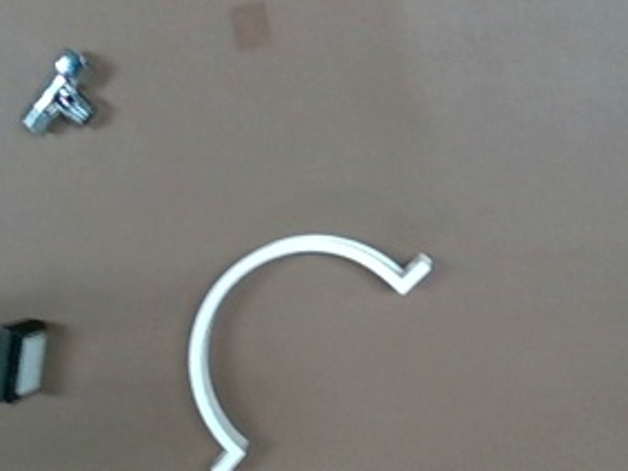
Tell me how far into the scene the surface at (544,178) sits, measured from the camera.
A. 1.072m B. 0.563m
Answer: B
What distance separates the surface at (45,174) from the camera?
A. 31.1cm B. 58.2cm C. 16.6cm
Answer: B
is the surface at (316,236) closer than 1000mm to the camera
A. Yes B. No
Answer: A
